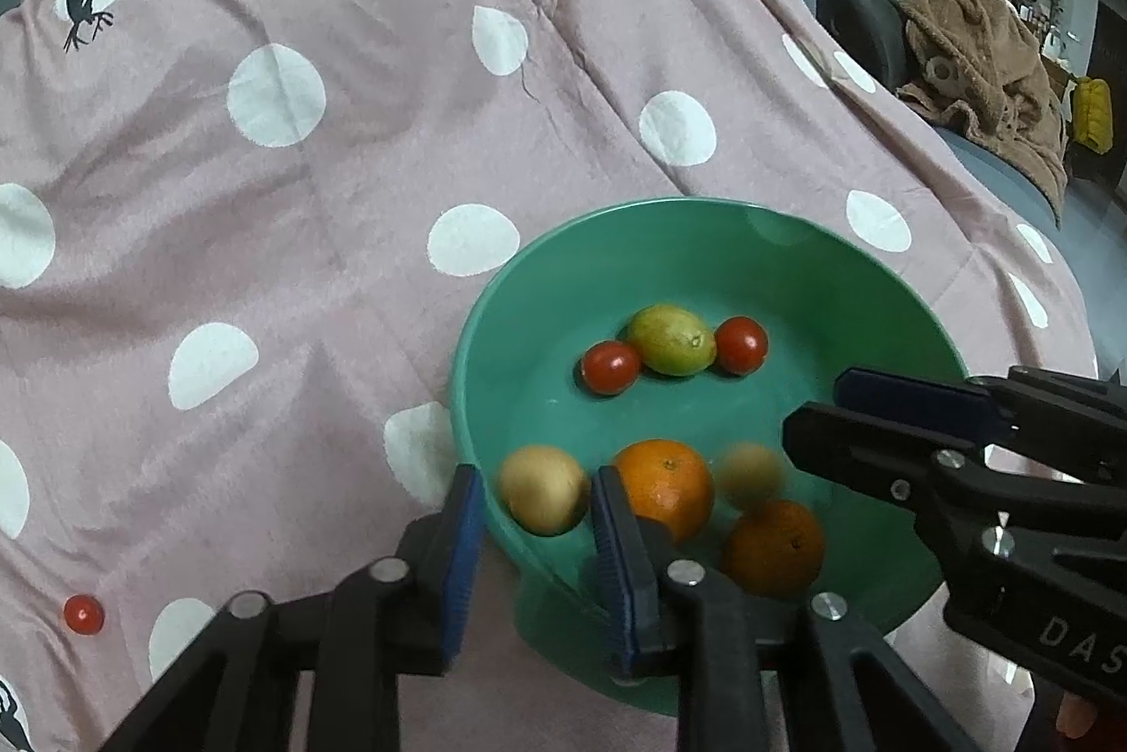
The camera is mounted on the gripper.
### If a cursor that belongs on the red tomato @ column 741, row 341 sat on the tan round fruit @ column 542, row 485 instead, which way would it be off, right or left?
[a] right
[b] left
[b] left

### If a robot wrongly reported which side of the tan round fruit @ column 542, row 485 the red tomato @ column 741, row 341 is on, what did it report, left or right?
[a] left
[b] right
[a] left

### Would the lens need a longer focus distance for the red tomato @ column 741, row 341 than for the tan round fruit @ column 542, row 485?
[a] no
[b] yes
[b] yes

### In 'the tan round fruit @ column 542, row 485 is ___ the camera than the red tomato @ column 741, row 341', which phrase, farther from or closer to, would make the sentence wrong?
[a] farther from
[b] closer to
[a] farther from

